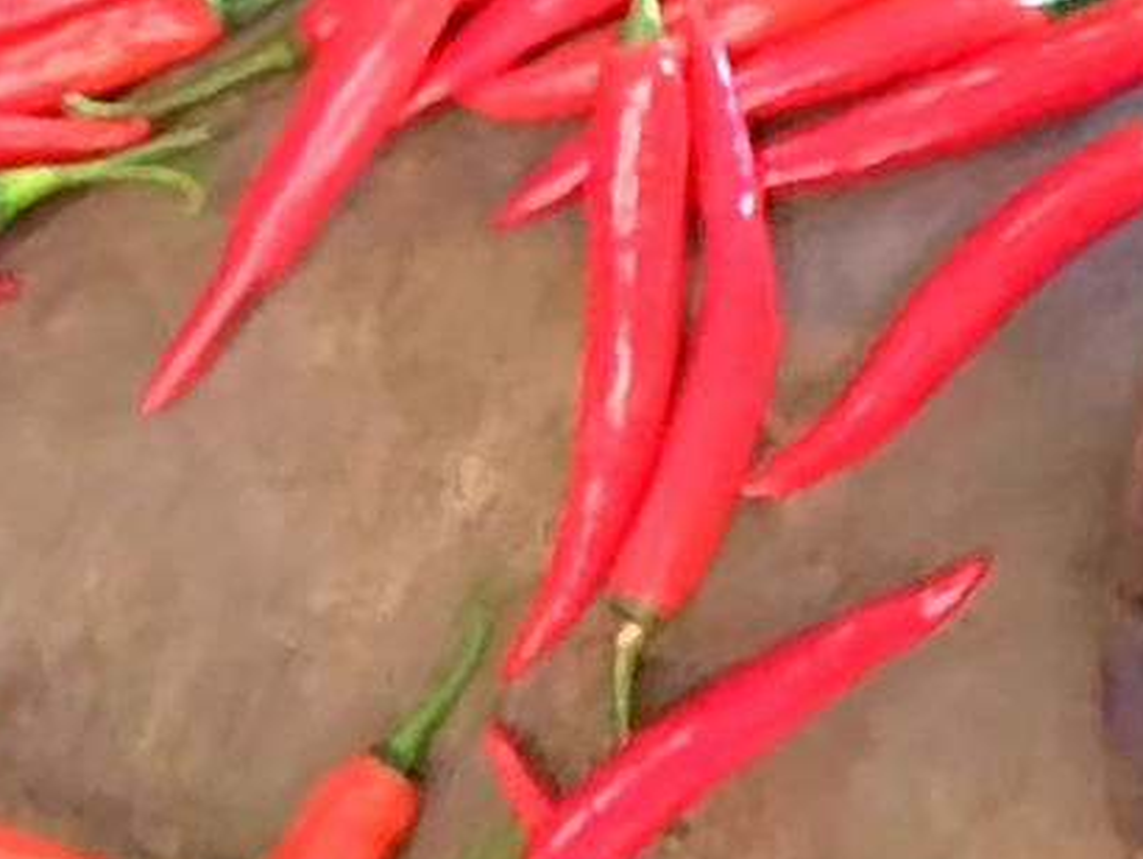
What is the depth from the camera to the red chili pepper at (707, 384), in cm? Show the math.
Opposite edges: (717, 42), (619, 740)
Physical size parallel to the image plane ≈ 14.7 cm
Apparent size = √((717 − 619)² + (740 − 42)²) = 705 px
Focal length ≈ 1910 px
Depth = focal length × physical size / apparent size = 1910 × 14.7 / 705 = 39.8 cm
